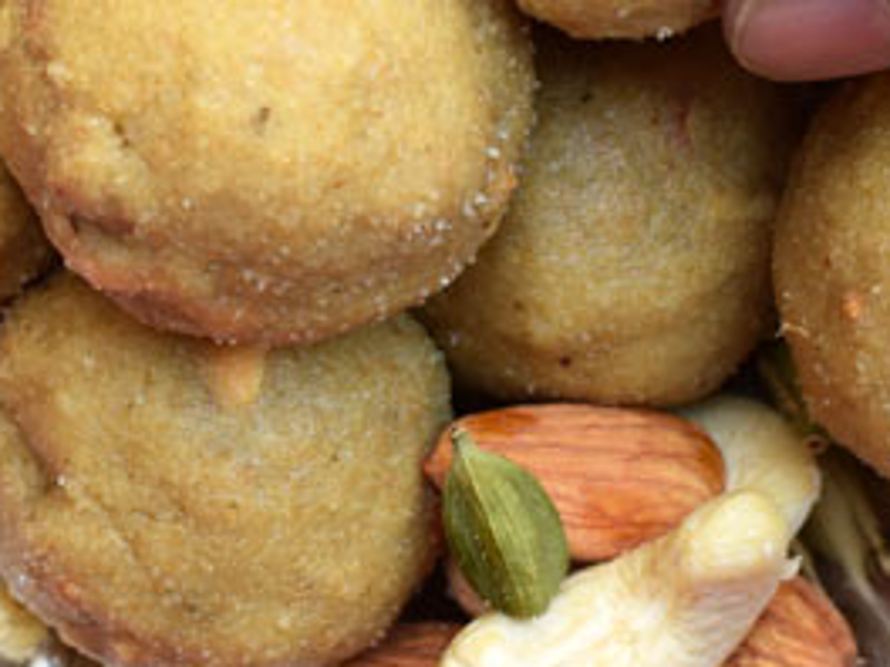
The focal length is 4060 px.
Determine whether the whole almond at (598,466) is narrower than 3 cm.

Yes

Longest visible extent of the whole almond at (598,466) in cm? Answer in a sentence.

I'd put the whole almond at (598,466) at 2.2 cm.

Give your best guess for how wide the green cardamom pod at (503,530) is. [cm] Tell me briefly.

Maybe 0.9 cm.

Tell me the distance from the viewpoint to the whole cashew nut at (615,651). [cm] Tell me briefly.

Maybe 31.2 cm.

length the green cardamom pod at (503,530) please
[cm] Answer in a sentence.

I'd put the green cardamom pod at (503,530) at 1.5 cm.

